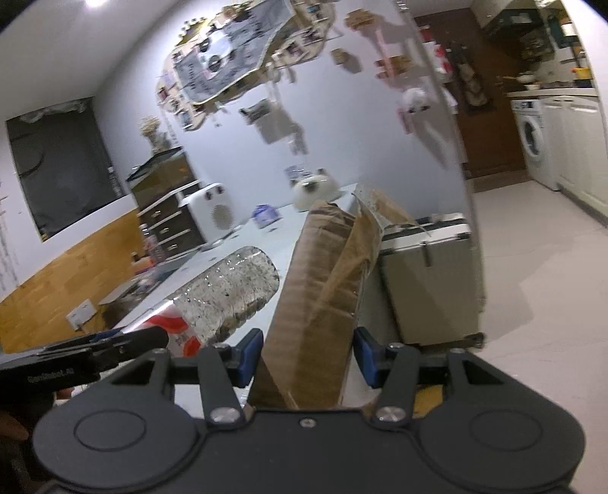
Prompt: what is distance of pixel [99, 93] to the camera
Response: Maybe 118.6 cm.

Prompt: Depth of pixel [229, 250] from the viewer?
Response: Maybe 95.0 cm.

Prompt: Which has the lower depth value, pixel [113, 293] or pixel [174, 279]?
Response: Going with pixel [174, 279].

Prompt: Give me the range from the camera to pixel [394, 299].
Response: The camera is 103.2 cm from pixel [394, 299].

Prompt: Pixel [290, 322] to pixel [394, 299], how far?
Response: The distance is about 97.7 cm.

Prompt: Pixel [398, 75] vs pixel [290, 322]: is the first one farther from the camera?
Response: yes

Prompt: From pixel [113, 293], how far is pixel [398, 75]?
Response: Close to 157.3 cm.

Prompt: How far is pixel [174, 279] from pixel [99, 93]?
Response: Roughly 147.5 cm in a straight line.

